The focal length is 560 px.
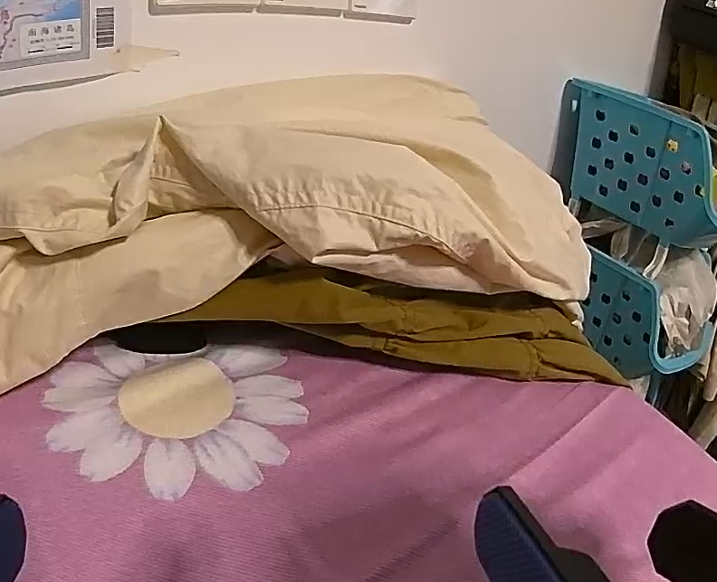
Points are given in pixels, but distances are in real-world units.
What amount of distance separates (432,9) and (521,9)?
127 mm

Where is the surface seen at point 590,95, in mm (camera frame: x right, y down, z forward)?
(291, -237, 616)

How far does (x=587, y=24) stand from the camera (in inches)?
23.50

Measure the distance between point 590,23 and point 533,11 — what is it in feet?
0.39

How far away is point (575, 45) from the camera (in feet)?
1.98

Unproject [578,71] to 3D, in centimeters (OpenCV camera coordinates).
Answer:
(28.5, -27.2, 63.0)

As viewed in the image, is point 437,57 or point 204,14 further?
point 437,57

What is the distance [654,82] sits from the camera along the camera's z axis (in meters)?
0.76

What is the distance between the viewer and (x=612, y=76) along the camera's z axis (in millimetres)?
677

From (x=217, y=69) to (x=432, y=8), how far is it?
0.21m

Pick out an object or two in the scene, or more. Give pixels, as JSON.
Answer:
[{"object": "olive garment", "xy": [427, 329]}]

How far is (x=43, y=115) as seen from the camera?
0.32 metres

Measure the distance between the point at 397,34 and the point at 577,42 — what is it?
283mm

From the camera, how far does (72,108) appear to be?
329mm

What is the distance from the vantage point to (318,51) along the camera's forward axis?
1.398 feet

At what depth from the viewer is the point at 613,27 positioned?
0.63 metres
